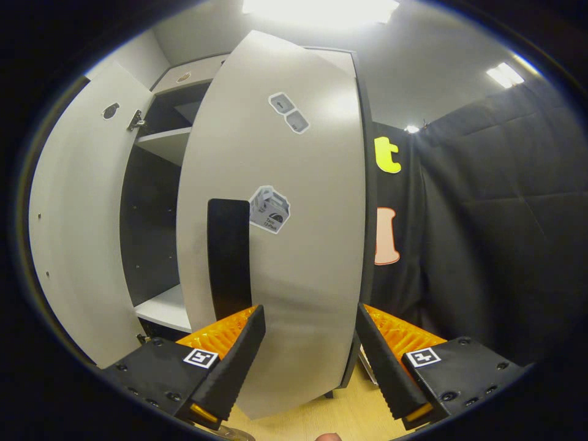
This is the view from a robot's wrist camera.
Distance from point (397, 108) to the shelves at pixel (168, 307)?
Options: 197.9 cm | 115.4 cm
197.9 cm
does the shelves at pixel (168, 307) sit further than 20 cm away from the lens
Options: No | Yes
Yes
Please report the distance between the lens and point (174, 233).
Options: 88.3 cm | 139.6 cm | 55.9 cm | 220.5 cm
55.9 cm
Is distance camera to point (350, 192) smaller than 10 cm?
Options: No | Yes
No
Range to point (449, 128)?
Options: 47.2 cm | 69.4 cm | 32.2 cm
69.4 cm
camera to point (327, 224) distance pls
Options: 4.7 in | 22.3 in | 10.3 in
10.3 in
